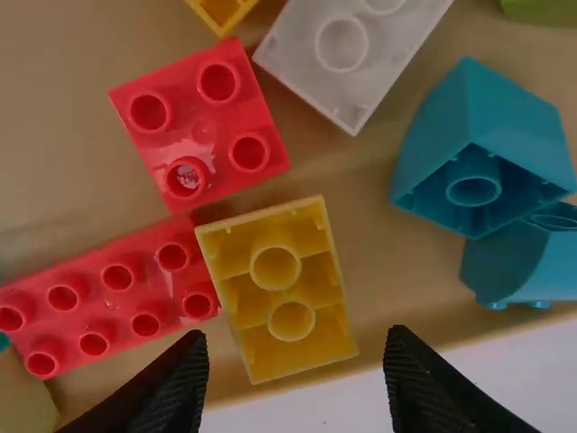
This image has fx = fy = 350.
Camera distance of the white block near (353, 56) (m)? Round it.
roughly 0.09 metres

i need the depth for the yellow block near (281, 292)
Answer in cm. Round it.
roughly 10 centimetres

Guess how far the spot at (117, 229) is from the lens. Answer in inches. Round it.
roughly 4 inches

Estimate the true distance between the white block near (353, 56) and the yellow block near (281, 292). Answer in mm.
roughly 64 millimetres

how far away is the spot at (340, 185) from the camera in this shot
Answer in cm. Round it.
roughly 11 centimetres

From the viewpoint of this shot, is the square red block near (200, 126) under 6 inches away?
yes

